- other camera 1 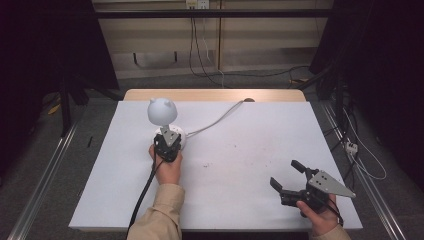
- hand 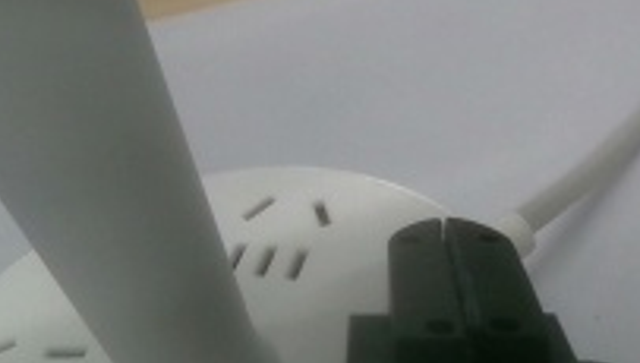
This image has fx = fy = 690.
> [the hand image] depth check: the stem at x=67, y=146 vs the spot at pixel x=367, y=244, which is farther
The spot at pixel x=367, y=244.
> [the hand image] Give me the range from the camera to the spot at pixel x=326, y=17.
27.2 cm.
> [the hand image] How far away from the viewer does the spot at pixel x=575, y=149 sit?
18.7 cm.
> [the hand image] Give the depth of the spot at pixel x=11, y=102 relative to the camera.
6.9 cm.
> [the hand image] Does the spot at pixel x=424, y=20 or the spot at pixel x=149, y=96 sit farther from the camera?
The spot at pixel x=424, y=20.
